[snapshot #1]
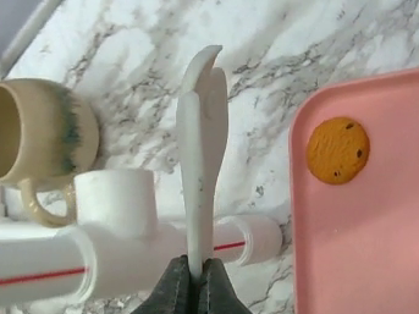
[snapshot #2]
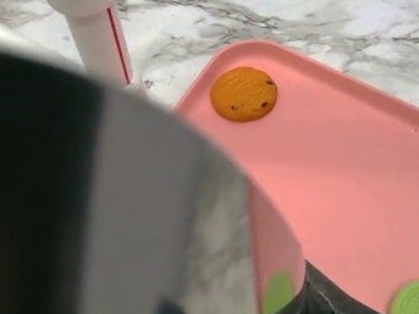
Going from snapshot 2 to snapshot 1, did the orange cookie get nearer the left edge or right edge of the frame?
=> right edge
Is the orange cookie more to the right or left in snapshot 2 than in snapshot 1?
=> left
